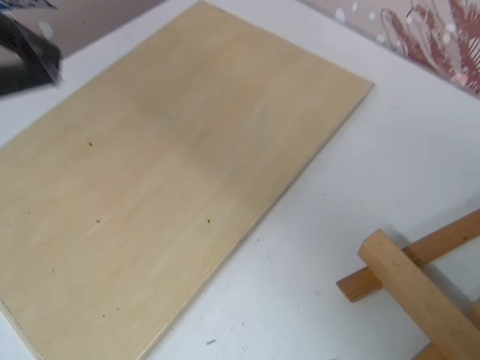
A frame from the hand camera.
From one end to the other, the rectangular plywood board at <95, 223> is roughly 449 mm.
From the lens, the rectangular plywood board at <95, 223> is about 378 mm away.
